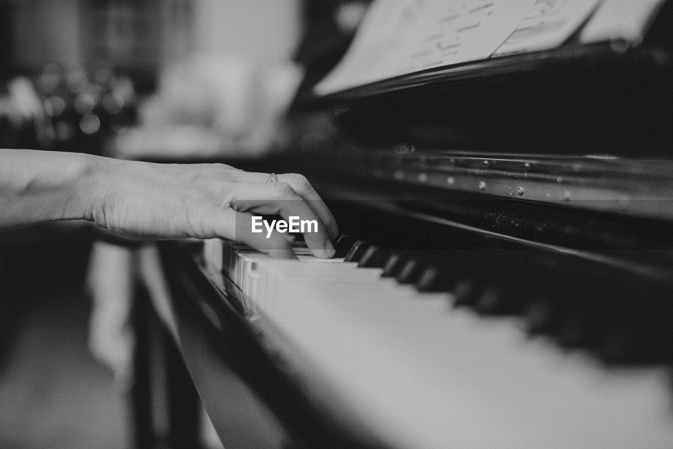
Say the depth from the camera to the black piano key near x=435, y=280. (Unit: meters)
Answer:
0.533 m or so.
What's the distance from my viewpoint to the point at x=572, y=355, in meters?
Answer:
Looks like 0.428 m.
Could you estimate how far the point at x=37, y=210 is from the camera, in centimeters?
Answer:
70.3 cm.
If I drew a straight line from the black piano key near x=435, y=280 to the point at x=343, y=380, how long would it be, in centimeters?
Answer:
Straight line: 11.4 cm.
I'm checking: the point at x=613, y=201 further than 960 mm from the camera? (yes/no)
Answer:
no
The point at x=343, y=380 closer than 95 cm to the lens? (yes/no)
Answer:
yes
